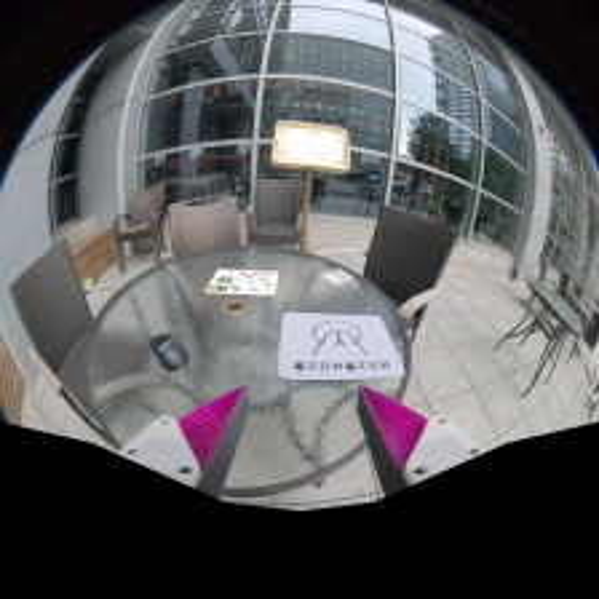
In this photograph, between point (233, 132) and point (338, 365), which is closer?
point (338, 365)

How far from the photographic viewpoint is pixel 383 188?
281.2 centimetres

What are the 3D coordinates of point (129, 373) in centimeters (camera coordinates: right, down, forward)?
(-35.8, 15.6, 37.4)

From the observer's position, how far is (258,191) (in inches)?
97.09

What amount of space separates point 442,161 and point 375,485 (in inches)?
149.26

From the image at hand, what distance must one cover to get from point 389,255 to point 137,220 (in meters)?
3.013

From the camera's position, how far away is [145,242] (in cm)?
277.8

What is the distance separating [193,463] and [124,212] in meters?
3.469

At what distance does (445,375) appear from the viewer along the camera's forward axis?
53.63 inches

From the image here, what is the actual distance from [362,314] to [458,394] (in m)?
1.235

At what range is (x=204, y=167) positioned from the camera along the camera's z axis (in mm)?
2602

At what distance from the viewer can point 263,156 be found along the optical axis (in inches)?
100.34

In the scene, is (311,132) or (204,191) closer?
(311,132)

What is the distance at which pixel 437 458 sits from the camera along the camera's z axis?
0.063 meters

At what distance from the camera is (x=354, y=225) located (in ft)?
9.986

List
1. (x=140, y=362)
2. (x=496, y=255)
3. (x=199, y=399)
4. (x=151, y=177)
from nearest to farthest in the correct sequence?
1. (x=199, y=399)
2. (x=140, y=362)
3. (x=151, y=177)
4. (x=496, y=255)

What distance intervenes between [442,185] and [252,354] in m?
3.743

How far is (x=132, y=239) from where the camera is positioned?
2.182 metres

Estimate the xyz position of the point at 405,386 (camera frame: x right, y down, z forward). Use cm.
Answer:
(21.3, 17.7, 41.6)

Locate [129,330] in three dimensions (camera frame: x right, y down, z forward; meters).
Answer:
(-0.441, 0.082, 0.482)

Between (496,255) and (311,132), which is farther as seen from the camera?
(496,255)

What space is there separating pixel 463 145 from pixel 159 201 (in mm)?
4504

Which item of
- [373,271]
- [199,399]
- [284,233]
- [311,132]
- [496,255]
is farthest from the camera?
[496,255]
